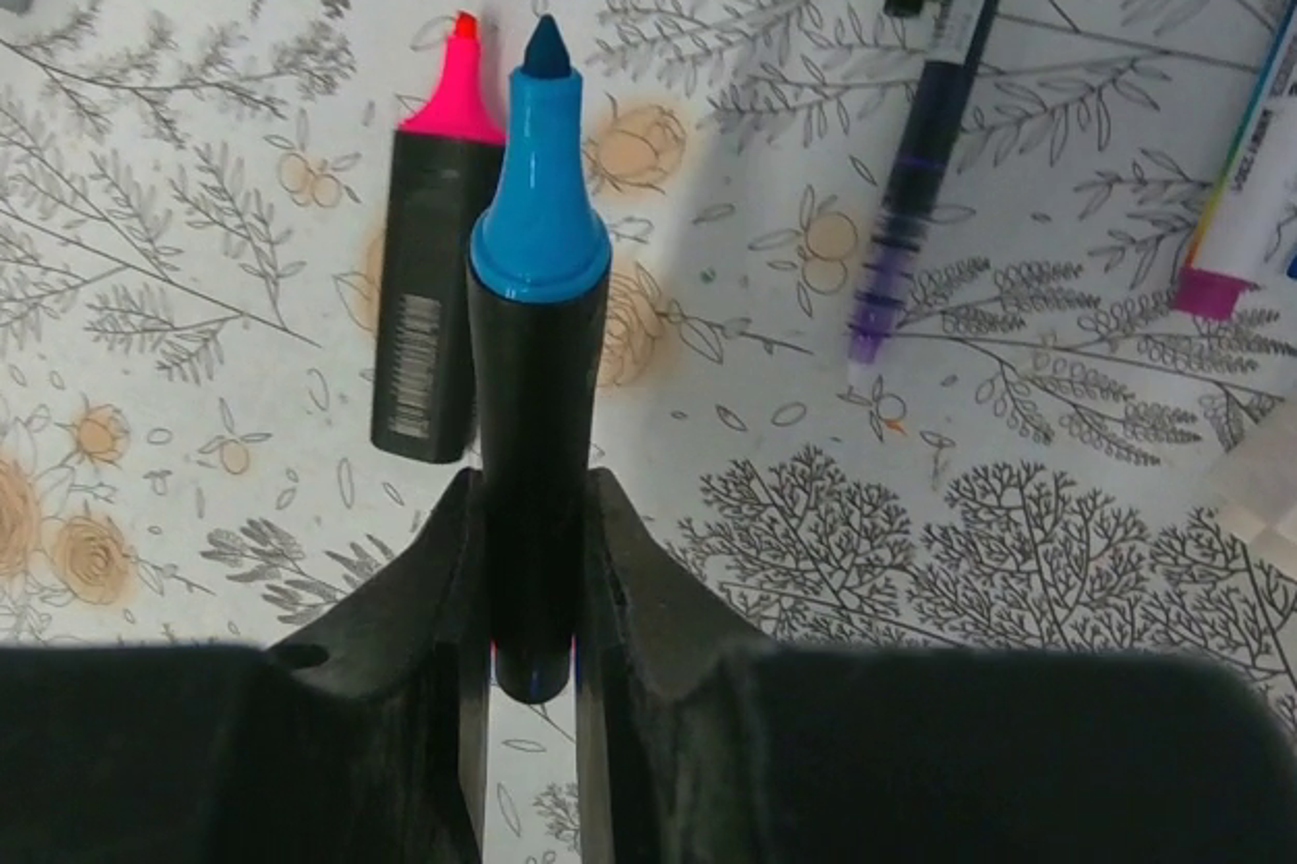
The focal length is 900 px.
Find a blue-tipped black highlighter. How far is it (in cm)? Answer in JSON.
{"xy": [539, 243], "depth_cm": 9.9}
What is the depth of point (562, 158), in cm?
9.5
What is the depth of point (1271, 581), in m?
0.162
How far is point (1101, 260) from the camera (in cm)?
16.6
